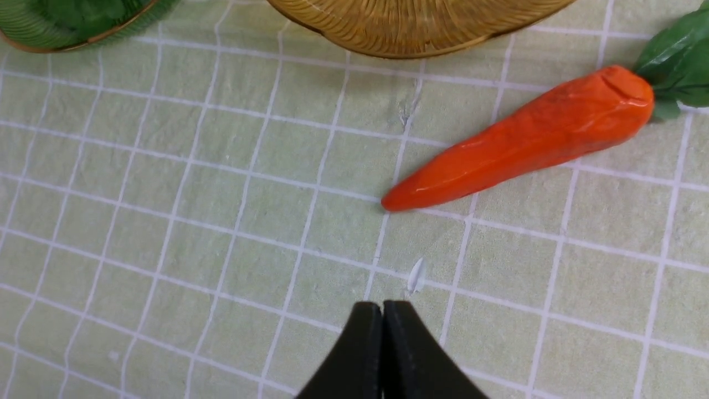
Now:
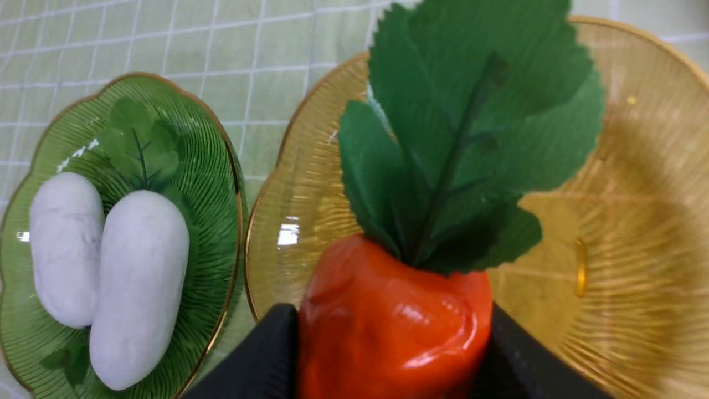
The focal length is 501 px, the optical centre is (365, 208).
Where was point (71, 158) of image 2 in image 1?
out of view
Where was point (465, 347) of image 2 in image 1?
moved
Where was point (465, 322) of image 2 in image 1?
moved
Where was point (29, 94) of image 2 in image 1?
out of view
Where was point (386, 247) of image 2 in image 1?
moved
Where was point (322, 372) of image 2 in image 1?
moved
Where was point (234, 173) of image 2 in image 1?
out of view
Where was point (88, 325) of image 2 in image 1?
out of view
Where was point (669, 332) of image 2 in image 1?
out of view
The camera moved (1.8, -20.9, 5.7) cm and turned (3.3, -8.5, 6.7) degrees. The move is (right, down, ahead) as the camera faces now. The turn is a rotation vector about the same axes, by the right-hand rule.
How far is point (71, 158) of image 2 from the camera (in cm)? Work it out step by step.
In image 1: out of view, so can't triangulate
Estimated depth ≈ 39.6 cm
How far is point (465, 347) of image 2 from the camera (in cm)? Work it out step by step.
In image 1: it moved, so can't triangulate
Estimated depth ≈ 8.7 cm
